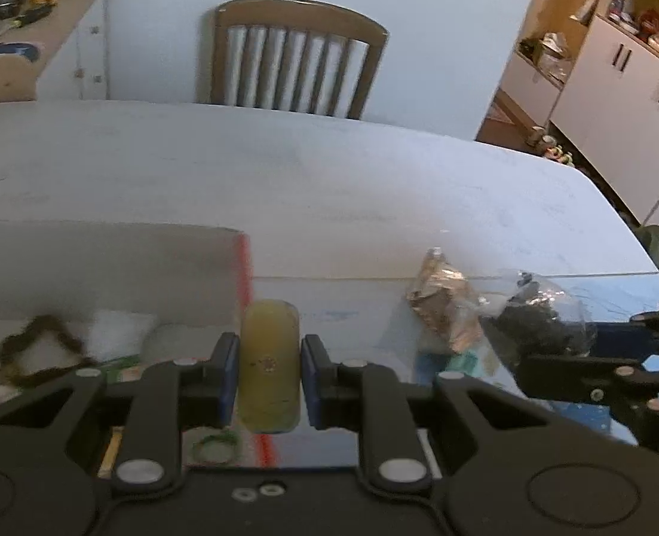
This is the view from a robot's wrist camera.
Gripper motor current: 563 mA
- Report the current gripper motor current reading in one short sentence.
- The gripper motor current is 563 mA.
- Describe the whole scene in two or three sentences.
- A black gripper holds a yellowish, rounded object above a pale table, next to an open white box with assorted items inside. Crumpled, shiny wrapped items lie on the right side of the table. Behind it are a wooden chair and some white cabinets.
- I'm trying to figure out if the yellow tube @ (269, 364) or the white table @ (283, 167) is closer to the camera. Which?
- Pretty sure it's the yellow tube.
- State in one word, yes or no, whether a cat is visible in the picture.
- No
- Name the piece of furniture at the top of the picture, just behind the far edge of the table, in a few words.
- A wooden slatted-back chair
